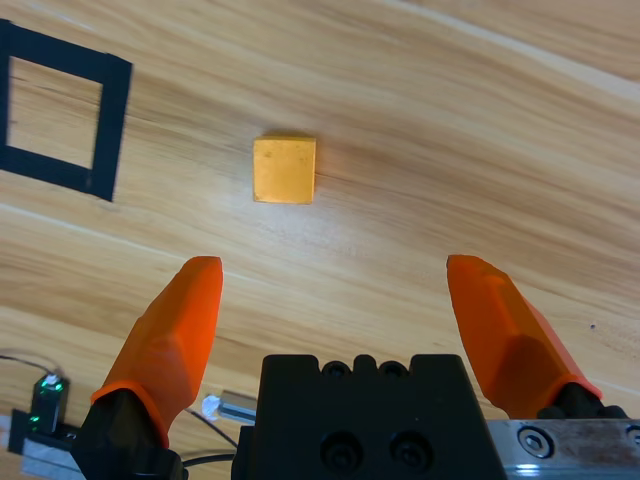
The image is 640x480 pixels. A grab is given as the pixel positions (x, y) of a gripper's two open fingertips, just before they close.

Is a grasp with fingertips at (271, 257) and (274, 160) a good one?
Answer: No

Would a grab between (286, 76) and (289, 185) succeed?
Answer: No

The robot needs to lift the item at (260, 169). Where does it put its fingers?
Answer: [[245, 164], [332, 167]]

